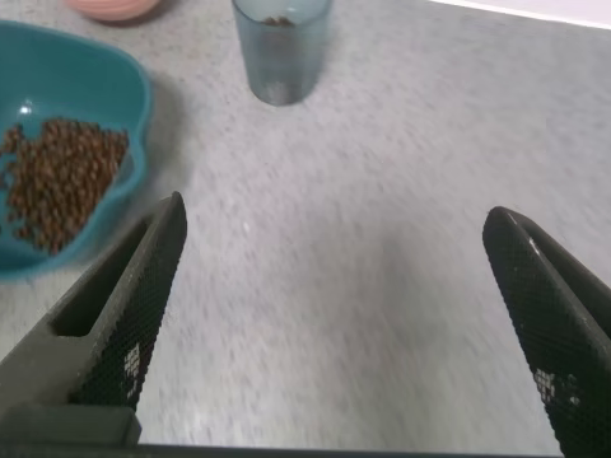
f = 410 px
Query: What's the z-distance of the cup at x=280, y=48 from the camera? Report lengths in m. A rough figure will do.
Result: 0.35 m
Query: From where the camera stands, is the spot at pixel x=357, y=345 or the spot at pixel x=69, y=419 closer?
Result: The spot at pixel x=69, y=419
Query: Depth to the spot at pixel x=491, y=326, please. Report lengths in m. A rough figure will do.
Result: 0.36 m
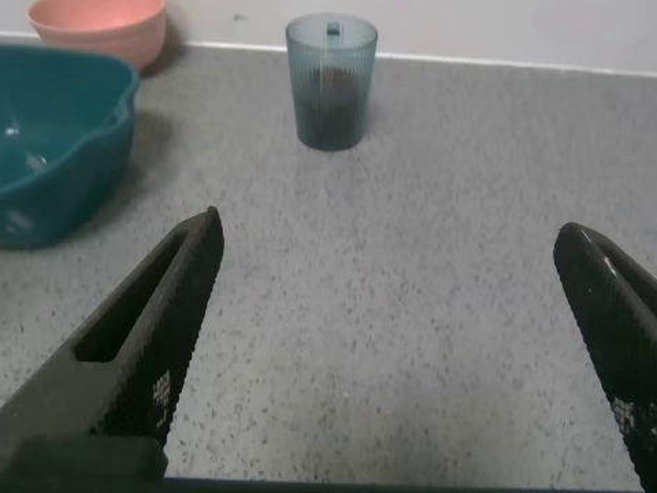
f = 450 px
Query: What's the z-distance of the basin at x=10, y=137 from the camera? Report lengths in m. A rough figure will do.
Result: 0.46 m
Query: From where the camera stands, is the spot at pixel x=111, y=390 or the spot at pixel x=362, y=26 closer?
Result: The spot at pixel x=111, y=390
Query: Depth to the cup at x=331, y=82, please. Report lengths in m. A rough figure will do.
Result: 0.41 m
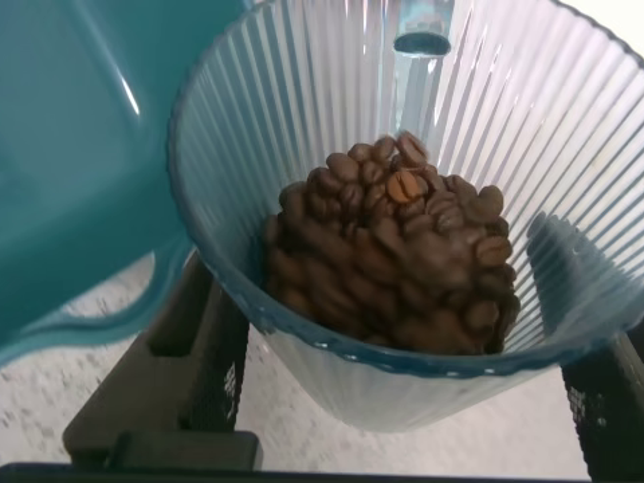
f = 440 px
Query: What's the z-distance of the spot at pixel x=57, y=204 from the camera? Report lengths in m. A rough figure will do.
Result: 0.21 m
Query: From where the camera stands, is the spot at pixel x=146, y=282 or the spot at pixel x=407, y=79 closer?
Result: The spot at pixel x=407, y=79
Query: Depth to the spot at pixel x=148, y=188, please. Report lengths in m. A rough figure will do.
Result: 0.22 m
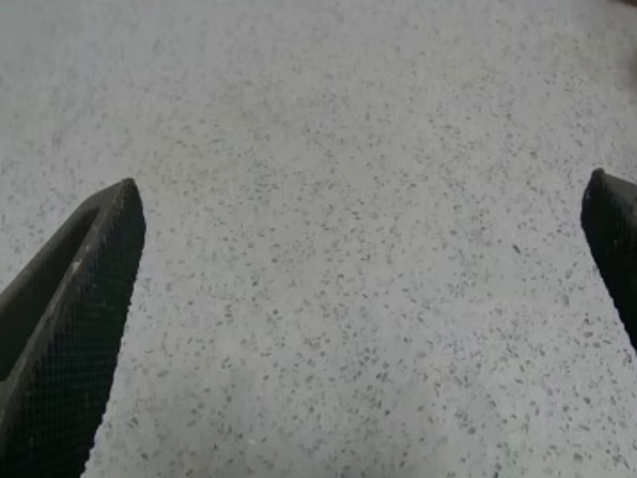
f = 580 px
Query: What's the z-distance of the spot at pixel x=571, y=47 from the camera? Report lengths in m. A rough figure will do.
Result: 0.48 m
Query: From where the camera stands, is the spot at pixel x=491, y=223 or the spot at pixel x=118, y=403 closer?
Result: The spot at pixel x=118, y=403
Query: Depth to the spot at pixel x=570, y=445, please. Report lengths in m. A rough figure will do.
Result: 0.26 m
